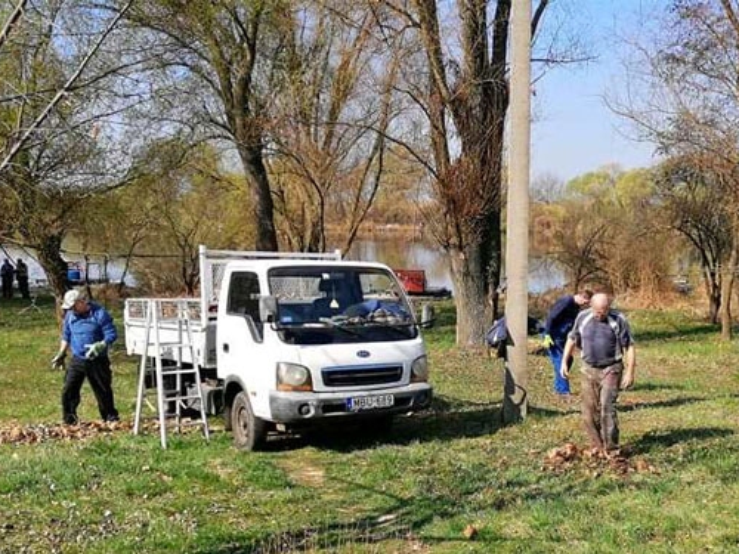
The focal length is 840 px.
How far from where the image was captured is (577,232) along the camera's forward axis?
1349 inches

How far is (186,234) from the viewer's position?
3626 centimetres

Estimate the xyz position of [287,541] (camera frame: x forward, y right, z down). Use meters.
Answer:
(5.89, -0.57, 1.85)

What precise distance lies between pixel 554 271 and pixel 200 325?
3448cm

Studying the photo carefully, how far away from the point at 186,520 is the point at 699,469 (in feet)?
14.7

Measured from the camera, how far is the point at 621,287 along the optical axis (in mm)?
32382

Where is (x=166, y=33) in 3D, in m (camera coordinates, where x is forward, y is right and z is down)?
(17.27, -4.15, -4.99)

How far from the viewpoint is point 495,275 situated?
729 inches

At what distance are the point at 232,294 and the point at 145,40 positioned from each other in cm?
570

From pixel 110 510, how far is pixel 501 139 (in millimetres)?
12393

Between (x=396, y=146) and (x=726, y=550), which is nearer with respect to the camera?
(x=726, y=550)

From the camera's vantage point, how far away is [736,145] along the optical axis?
1739 cm

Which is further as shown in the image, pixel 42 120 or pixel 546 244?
pixel 546 244

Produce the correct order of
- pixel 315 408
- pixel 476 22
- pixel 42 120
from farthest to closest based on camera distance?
1. pixel 476 22
2. pixel 315 408
3. pixel 42 120

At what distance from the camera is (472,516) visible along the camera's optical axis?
635 cm

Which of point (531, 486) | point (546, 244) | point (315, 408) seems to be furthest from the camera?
point (546, 244)

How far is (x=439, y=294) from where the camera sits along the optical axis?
40212mm

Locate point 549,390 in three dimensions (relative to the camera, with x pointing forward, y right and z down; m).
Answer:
(13.89, 2.97, 1.88)

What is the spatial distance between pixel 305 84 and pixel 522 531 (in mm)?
18026

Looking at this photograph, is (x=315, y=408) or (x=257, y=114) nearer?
(x=315, y=408)

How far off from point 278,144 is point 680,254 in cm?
1729

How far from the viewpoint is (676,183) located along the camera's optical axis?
89.6 ft

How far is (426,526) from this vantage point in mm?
6241
